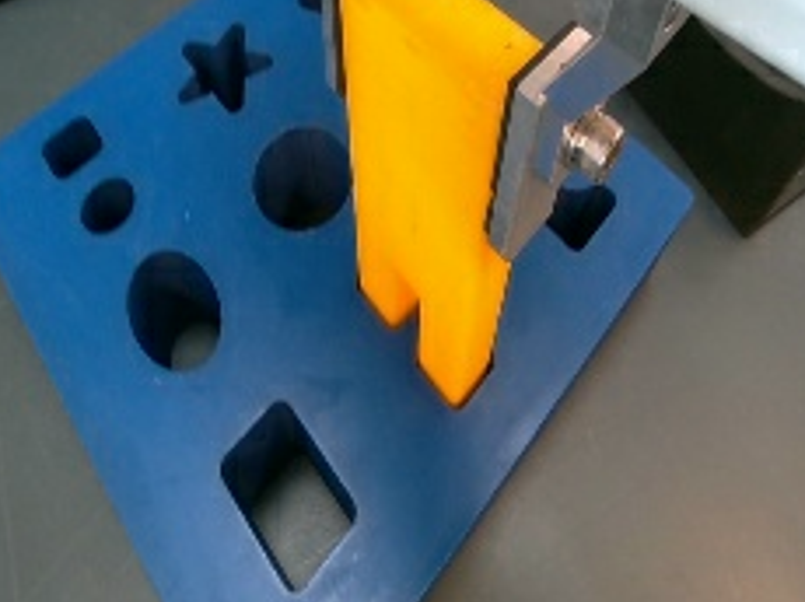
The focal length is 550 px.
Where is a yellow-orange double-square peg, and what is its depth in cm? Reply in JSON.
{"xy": [428, 64], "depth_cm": 12.2}
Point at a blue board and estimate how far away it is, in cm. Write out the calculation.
Pixel: (302, 365)
Edges: (15, 137), (506, 473)
Size in pixels = √((506 - 15)² + (473 - 137)²) = 595 px
Physical size ≈ 23.6 cm
Distance = focal length × physical size / size in pixels = 550 × 23.6 / 595 = 21.8 cm
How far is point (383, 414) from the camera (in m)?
0.195
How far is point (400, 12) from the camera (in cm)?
12.5
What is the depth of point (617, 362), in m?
0.257
